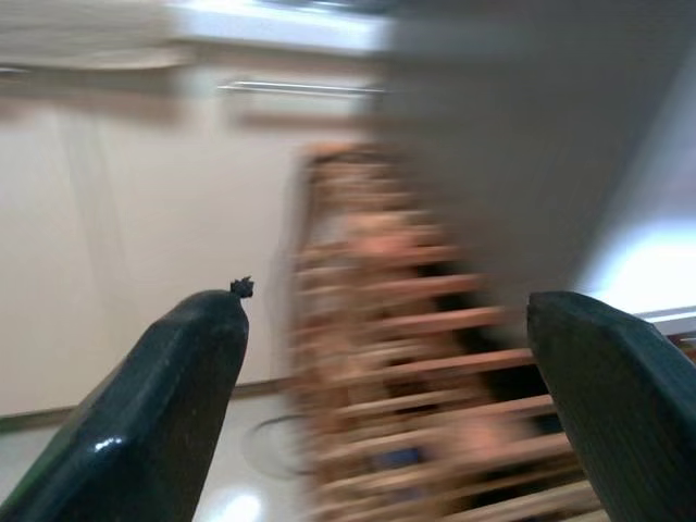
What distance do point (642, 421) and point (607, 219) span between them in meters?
0.206

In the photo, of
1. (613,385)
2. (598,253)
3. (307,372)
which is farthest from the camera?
(307,372)

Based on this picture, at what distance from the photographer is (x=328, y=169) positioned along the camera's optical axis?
23.91 inches

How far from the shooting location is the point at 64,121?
1.801 ft

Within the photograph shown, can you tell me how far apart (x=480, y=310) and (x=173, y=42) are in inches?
17.70

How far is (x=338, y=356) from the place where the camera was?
22.47 inches

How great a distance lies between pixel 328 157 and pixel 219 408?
1.875 feet

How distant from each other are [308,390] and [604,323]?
2.913 feet

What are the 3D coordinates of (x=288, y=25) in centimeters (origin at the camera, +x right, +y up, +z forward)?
(-7.6, 29.3, 53.9)

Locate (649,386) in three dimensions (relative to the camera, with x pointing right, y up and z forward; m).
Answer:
(0.043, -0.017, 0.064)

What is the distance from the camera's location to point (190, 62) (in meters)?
0.542

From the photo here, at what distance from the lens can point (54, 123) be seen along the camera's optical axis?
21.58 inches

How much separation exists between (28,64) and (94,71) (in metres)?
0.062

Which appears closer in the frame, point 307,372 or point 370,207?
point 370,207

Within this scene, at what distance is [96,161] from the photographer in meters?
0.589

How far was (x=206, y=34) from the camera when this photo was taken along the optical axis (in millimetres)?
520

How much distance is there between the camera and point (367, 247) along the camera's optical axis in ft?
1.443

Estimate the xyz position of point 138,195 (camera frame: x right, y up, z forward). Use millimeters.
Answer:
(-302, 100, 631)

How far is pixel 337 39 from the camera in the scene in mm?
562

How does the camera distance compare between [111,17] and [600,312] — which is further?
[111,17]

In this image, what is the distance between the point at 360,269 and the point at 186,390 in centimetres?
37.7

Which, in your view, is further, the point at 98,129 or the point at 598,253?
the point at 98,129

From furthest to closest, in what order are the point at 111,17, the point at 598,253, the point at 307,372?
the point at 307,372 → the point at 111,17 → the point at 598,253
